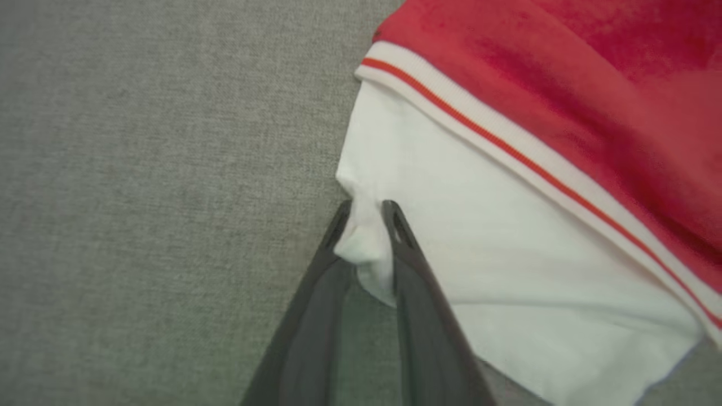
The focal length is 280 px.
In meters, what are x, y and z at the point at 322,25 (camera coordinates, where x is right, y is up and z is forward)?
(-0.016, 0.072, 0.117)

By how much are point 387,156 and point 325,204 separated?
29 millimetres

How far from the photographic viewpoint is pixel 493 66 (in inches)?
4.18

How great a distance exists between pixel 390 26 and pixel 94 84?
123mm

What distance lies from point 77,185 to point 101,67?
0.052 metres

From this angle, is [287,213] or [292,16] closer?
[287,213]

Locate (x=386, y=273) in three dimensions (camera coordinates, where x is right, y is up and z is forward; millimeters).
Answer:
(7, -23, 79)

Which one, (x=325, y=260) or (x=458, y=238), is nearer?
(x=325, y=260)

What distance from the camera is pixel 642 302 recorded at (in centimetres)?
9.0

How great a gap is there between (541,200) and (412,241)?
2.23 inches

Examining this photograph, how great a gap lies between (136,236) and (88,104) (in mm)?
60

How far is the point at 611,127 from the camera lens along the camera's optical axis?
3.72 inches

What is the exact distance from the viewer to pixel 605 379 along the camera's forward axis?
86 mm

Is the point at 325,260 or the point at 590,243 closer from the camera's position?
the point at 325,260

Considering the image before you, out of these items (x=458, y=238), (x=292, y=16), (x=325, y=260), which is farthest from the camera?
(x=292, y=16)

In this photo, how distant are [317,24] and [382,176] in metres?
0.073

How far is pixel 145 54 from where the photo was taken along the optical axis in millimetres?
111

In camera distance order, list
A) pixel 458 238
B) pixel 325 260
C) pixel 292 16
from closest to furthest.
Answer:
pixel 325 260
pixel 458 238
pixel 292 16

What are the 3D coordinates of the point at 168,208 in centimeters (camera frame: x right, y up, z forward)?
(-6.8, -0.6, 9.5)

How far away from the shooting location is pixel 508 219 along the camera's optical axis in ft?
0.326

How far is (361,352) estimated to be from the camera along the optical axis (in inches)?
3.53

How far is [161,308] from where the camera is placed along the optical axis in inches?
3.48

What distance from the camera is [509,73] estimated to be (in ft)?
0.345
